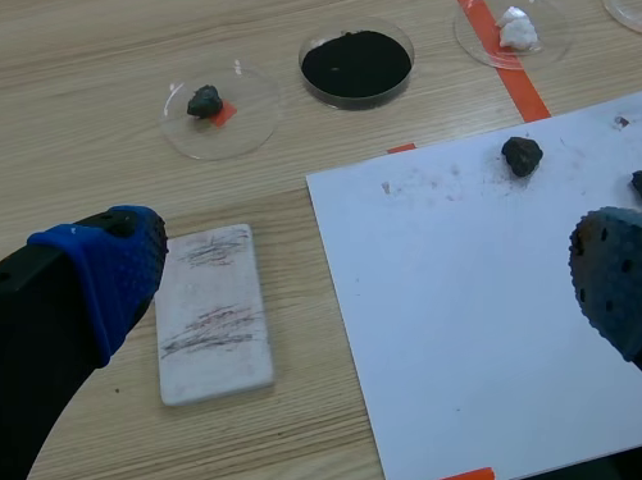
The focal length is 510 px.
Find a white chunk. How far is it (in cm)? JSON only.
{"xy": [518, 30], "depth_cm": 38.3}
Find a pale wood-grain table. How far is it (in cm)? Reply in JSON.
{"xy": [39, 82], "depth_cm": 40.6}
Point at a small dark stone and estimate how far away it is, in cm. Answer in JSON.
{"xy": [205, 103], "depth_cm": 36.2}
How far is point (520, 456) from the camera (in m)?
0.257
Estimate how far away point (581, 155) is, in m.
0.340
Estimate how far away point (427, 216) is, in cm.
32.6
